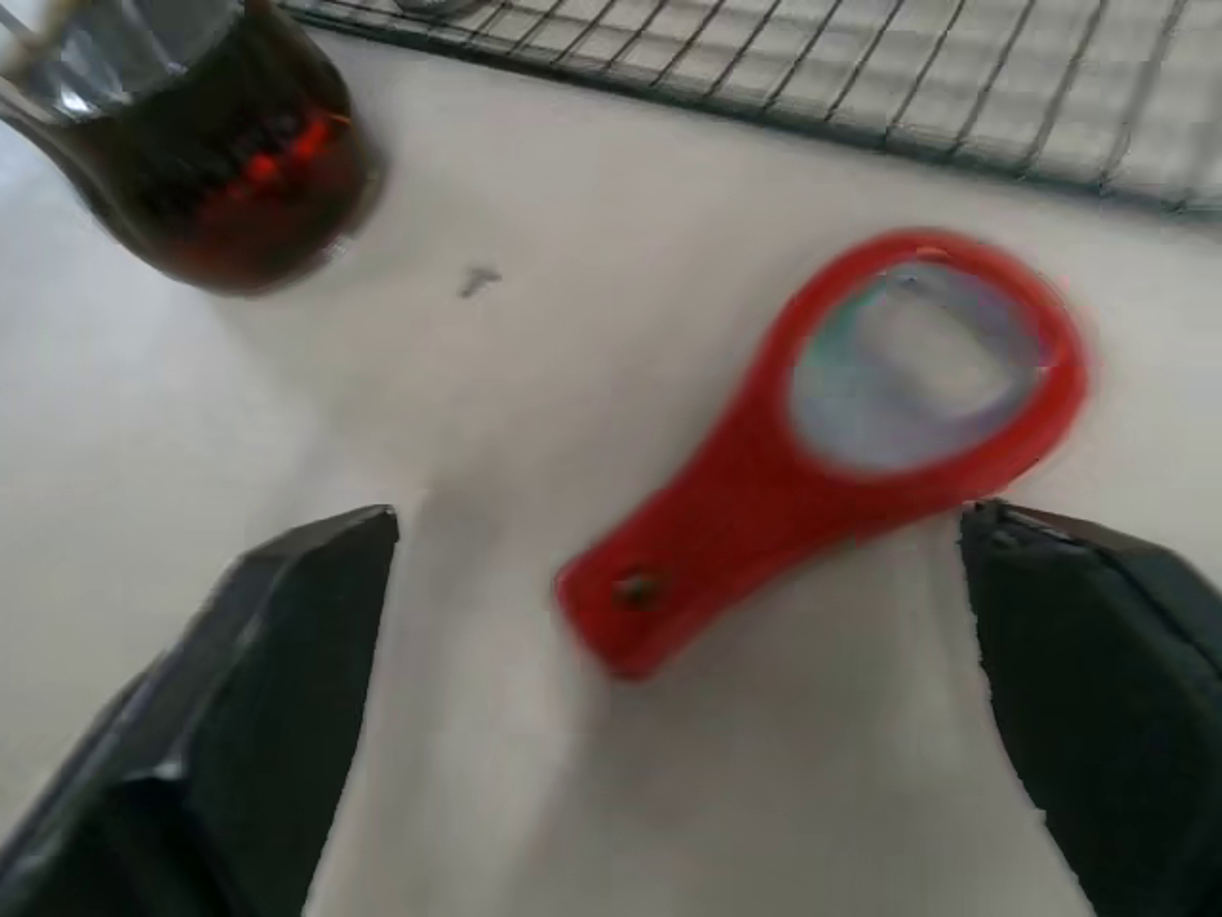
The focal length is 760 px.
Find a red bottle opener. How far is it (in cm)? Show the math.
Pixel: (919, 373)
Opposite edges: (592, 546), (1057, 298)
Size in pixels = √((1057 − 592)² + (546 − 298)²) = 527 px
Actual size ≈ 8.0 cm
Depth = focal length × actual size ÷ size in pixels = 760 × 8.0 ÷ 527 = 11.5 cm
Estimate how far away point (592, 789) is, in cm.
10.1
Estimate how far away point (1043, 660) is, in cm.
7.8
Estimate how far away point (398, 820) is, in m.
0.101
